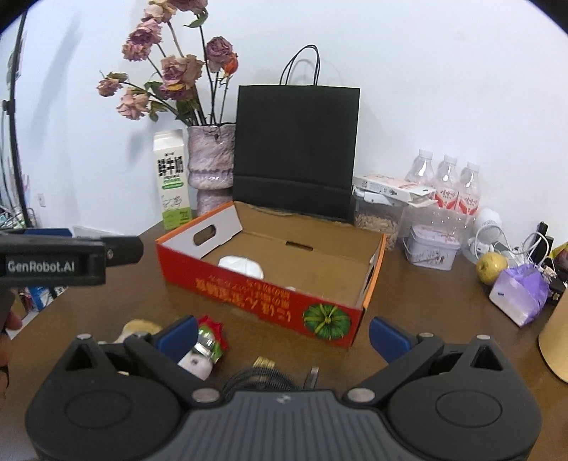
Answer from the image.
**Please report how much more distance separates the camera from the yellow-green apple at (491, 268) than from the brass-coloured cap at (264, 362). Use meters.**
0.121 metres

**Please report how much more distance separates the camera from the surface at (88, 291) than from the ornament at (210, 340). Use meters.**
0.099 metres

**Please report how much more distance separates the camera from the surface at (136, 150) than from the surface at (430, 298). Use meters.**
0.308 metres

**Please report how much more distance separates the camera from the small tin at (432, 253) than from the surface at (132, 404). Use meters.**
0.433 metres

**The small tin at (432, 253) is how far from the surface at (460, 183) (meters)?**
0.196 metres

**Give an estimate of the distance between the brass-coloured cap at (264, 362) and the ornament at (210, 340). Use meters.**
0.067 metres

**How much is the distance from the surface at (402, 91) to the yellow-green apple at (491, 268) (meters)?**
0.424 metres

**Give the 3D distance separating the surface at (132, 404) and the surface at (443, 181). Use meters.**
0.647 metres

